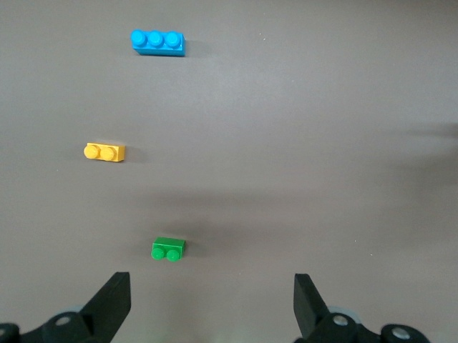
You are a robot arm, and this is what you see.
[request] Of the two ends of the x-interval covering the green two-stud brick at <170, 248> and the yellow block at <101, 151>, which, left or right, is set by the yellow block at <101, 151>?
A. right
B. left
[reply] B
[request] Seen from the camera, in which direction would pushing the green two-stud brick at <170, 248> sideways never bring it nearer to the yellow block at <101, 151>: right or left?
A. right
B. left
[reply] A
